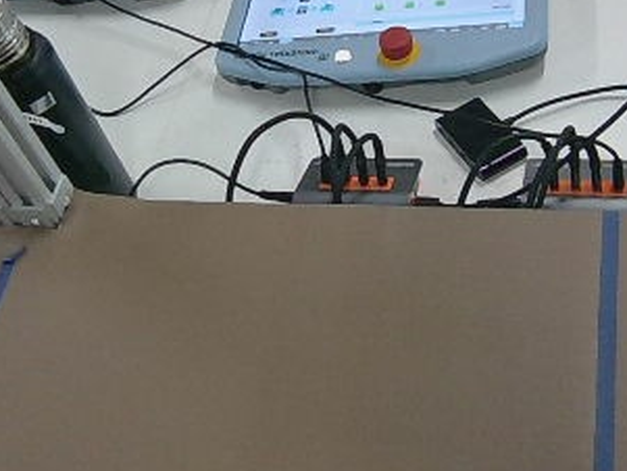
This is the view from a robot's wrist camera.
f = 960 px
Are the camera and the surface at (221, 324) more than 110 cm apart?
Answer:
no
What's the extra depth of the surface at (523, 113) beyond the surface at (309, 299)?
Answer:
The distance from the camera to the surface at (523, 113) minus the distance to the surface at (309, 299) comes out to 17.6 cm.
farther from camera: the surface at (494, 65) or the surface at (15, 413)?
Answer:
Of the surface at (494, 65) and the surface at (15, 413), the one sitting further away is the surface at (494, 65).
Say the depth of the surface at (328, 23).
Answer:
In camera coordinates, the surface at (328, 23) has a depth of 85.9 cm.
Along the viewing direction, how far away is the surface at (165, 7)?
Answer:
Along the camera's viewing axis, the surface at (165, 7) is 97.2 cm out.
